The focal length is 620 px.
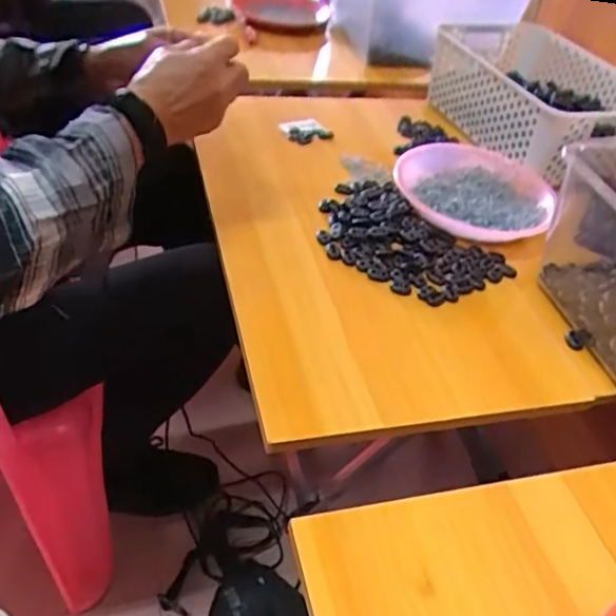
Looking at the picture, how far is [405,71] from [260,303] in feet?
2.327

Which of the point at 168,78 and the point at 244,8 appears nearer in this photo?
the point at 168,78

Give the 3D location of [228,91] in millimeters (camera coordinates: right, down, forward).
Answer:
(-78, -211, 602)

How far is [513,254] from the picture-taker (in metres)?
0.680

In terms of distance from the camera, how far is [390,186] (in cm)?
76.6

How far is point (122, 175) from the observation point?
499 millimetres

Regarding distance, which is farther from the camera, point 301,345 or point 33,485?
point 33,485

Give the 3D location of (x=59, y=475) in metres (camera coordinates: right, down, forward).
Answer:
(-0.275, 0.185, 0.684)

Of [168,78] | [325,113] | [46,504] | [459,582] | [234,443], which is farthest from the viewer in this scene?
[234,443]

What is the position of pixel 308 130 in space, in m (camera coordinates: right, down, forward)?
(0.001, -0.246, 0.854)

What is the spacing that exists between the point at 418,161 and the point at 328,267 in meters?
0.230

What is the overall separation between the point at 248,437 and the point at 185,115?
26.63 inches

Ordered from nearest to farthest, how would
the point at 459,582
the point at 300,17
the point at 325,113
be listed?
the point at 459,582 → the point at 325,113 → the point at 300,17

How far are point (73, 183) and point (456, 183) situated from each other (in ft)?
1.625

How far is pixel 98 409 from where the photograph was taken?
702mm

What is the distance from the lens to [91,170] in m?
0.466

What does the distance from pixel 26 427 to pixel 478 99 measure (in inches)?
27.75

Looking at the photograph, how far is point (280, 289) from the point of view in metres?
0.597

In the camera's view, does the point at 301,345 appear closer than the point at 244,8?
Yes

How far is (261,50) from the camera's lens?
1.124m

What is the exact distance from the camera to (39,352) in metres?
0.746

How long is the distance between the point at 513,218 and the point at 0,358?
638mm

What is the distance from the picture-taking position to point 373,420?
0.507 metres
